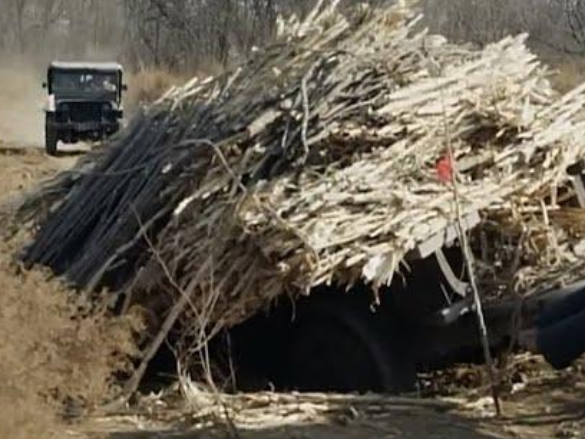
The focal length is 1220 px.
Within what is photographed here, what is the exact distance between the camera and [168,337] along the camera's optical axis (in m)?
7.50

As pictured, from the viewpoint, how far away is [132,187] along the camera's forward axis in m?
8.00

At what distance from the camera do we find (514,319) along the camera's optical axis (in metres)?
7.43

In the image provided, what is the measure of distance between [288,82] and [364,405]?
2233mm

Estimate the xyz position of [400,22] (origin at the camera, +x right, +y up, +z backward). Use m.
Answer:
(0.76, 1.39, -8.57)

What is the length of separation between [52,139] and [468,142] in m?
3.95

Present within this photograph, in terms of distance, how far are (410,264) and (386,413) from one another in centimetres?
108

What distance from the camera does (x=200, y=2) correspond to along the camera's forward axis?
27.1 feet

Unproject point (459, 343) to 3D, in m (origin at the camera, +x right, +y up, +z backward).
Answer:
(1.04, -0.77, -7.61)

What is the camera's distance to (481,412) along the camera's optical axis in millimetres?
7034

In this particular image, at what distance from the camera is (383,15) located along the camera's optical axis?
27.7 ft

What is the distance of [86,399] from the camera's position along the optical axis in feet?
22.2

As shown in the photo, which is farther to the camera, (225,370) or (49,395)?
(225,370)

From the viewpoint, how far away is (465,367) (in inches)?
314

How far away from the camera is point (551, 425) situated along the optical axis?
6.73 m

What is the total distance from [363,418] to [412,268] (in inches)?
46.5

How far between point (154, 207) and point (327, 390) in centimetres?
159

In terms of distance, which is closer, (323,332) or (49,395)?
(49,395)

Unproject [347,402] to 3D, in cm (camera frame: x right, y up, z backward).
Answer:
(32, -105, -703)

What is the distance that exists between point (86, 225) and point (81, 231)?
5 centimetres
